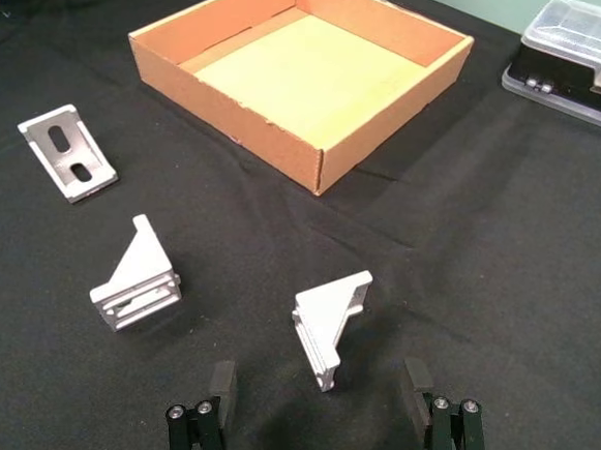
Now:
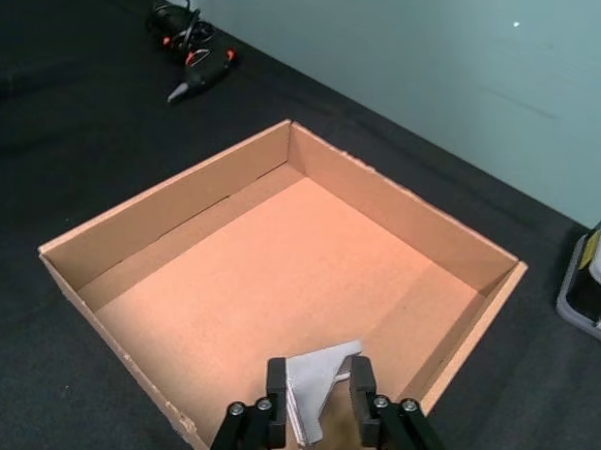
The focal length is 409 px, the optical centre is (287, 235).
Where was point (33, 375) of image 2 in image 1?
[135, 118]
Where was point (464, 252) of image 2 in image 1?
[430, 43]
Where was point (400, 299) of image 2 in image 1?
[383, 79]
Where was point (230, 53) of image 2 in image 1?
out of view
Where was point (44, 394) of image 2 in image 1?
[145, 126]
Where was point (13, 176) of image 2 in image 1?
[89, 21]
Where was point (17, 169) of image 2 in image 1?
[90, 17]
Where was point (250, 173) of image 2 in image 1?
[268, 9]
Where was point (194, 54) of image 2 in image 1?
out of view
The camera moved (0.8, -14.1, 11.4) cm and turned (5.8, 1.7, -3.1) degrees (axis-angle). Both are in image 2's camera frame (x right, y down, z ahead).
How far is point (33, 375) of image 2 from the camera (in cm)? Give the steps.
In image 1: (135, 118)
Lens distortion: small
Corrected for the turn = (135, 118) rotated by (-5.8, -1.7, 3.1) degrees = (130, 152)
Shift in y = 152 - 375 = -223 px
Pixels from centre = 152 - 235 = -83 px
Depth = (focal length * move down - pixels from centre * move ahead) / shift = (409 * (-14.1) - (-83) * 11.4) / (-223) = (-5766.9 - (-946.2)) / (-223) = -4820.7 / (-223) = 21.6 cm
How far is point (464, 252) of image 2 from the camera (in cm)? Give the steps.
In image 1: (430, 43)
Lens distortion: small
Corrected for the turn = (430, 43) rotated by (-5.8, -1.7, 3.1) degrees = (420, 100)
Shift in y = 100 - 252 = -152 px
Pixels from centre = 100 - 235 = -135 px
Depth = (focal length * move down - pixels from centre * move ahead) / shift = (409 * (-14.1) - (-135) * 11.4) / (-152) = (-5766.9 - (-1539)) / (-152) = -4227.9 / (-152) = 27.8 cm
